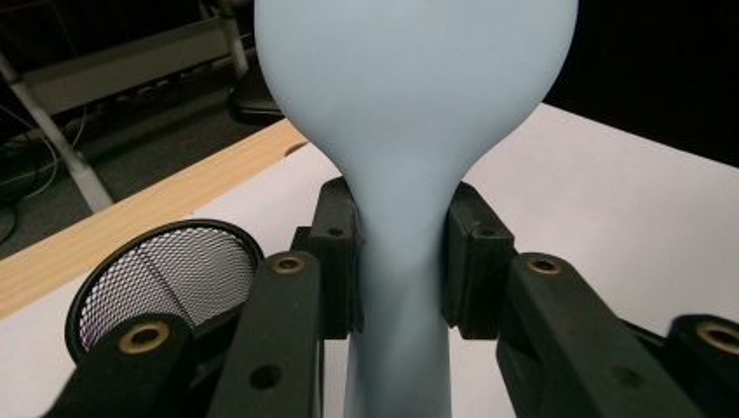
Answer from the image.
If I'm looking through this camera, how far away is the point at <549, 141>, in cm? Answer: Close to 41.6 centimeters.
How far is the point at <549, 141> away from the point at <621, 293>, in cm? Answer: About 19.4 centimeters.
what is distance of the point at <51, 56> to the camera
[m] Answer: 1.360 meters from the camera.
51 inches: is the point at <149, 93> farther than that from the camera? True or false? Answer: true
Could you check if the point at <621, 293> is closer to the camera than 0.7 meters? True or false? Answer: true
